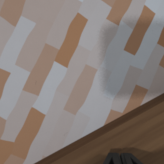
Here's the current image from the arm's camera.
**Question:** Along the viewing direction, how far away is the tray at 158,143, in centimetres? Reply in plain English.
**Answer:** The tray at 158,143 lies at roughly 14.1 centimetres from the camera.

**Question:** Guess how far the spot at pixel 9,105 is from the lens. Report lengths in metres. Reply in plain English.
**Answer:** Seen from the camera, the spot at pixel 9,105 lies at a depth of 0.112 metres.

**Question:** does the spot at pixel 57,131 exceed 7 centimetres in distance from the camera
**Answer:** yes

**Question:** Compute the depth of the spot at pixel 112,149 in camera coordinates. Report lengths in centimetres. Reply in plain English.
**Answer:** From where the picture was taken, the spot at pixel 112,149 is about 13.1 centimetres away.

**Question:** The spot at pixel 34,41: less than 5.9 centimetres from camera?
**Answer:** no

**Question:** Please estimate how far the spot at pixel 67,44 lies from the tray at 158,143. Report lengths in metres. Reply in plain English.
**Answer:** Between the spot at pixel 67,44 and the tray at 158,143, the distance is 0.098 metres.

